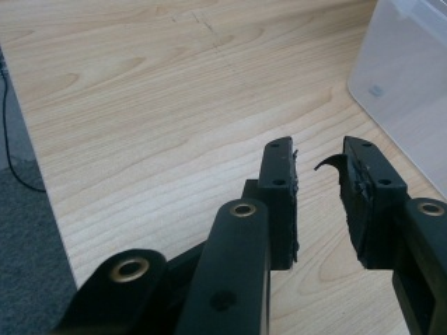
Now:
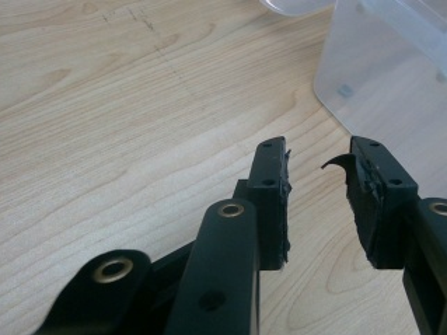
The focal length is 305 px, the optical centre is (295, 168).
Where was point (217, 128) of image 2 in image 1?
[264, 112]
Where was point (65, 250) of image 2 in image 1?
[137, 196]
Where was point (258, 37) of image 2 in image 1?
[301, 41]
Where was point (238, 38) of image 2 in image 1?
[284, 41]
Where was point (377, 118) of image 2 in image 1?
[405, 111]
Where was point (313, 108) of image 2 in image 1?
[346, 103]
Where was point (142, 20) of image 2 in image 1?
[203, 22]
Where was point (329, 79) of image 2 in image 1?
[364, 77]
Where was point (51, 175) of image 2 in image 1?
[128, 138]
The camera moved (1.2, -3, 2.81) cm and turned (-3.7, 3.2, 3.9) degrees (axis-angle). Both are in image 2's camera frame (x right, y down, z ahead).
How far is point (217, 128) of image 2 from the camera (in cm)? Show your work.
Match in image 1: (264, 112)
Lens distortion: small
With the camera's turn undone = (264, 112) rotated by (3.7, -3.2, -3.9) degrees = (242, 94)
Shift in y = 94 - 128 = -34 px
Pixels from centre = 94 - 168 = -74 px
Depth = (focal length * move down - pixels from centre * move ahead) / shift = (305 * (-3) - (-74) * 2.81) / (-34) = (-915 - (-207.94)) / (-34) = -707.06 / (-34) = 20.8 cm
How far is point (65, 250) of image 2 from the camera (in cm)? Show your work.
Match in image 1: (137, 196)
Lens distortion: small
With the camera's turn undone = (137, 196) rotated by (3.7, -3.2, -3.9) degrees = (117, 188)
Shift in y = 188 - 250 = -62 px
Pixels from centre = 188 - 168 = 20 px
Depth = (focal length * move down - pixels from centre * move ahead) / shift = (305 * (-3) - 20 * 2.81) / (-62) = (-915 - 56.2) / (-62) = -971.2 / (-62) = 15.7 cm
